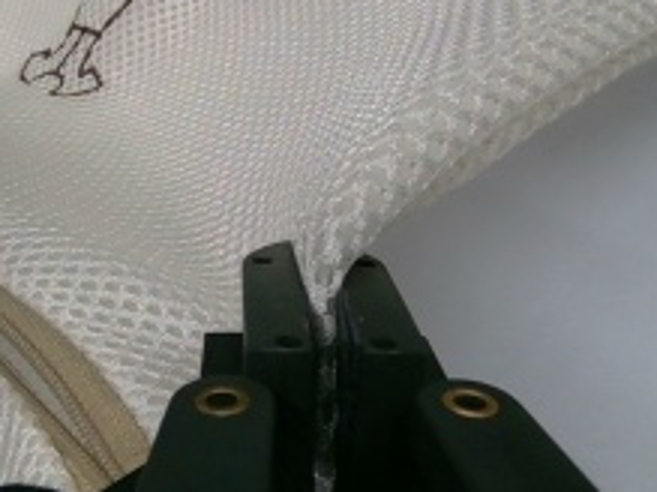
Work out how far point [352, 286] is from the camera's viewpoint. 9.2 cm
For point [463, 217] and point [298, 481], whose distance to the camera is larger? Point [463, 217]
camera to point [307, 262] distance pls 10.0 cm
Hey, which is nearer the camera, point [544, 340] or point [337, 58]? Point [544, 340]
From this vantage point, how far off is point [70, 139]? 20.1 cm
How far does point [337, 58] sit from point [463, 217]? 5.9 cm
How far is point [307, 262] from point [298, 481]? 3.5 cm
